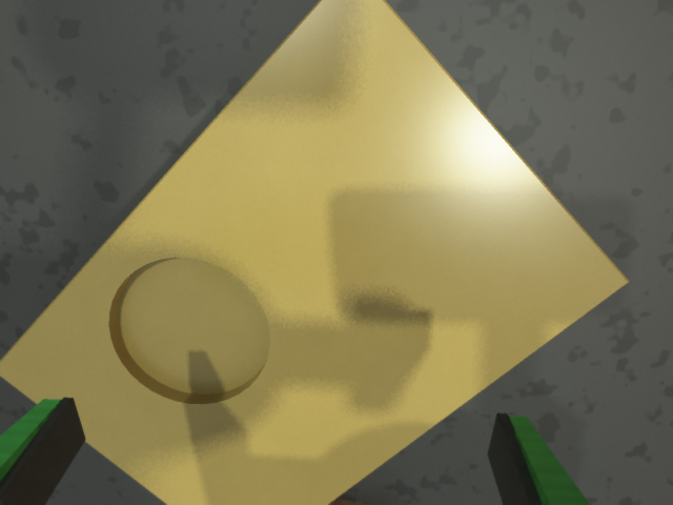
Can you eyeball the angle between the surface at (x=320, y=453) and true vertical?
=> 90°
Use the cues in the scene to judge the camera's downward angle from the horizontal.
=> 72°
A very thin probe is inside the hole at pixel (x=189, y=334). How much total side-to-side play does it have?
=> 4 centimeters
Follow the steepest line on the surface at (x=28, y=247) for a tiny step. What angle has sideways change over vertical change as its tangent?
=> 90°
